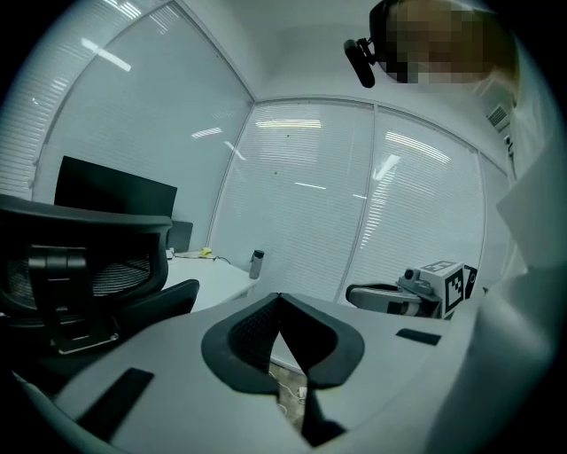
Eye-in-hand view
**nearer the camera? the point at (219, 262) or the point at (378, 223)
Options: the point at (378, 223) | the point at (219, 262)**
the point at (378, 223)

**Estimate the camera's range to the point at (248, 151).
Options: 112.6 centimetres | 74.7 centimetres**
112.6 centimetres

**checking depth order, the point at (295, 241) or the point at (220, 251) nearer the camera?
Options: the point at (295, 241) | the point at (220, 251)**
the point at (295, 241)

